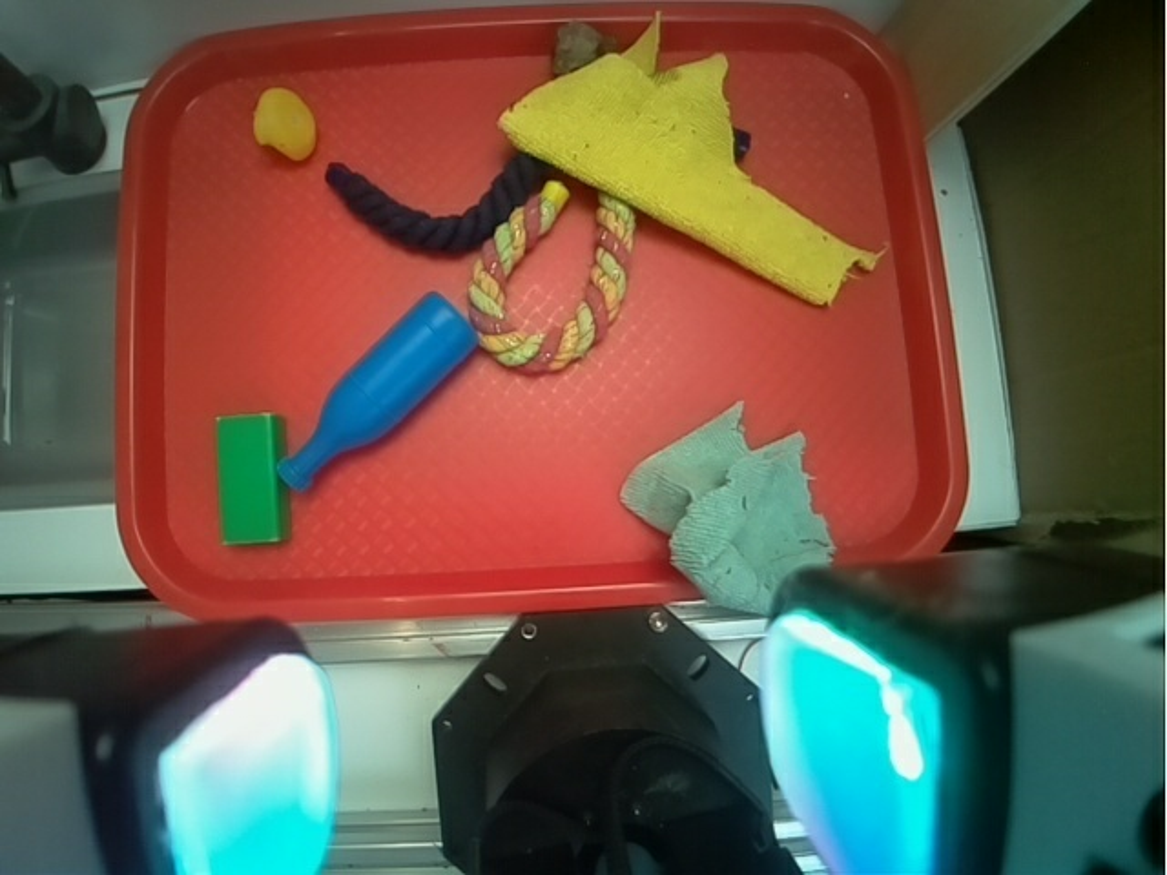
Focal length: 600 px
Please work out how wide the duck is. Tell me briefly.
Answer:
Somewhere near 0.03 m.
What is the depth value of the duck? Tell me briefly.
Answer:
The duck sits about 0.29 m away.
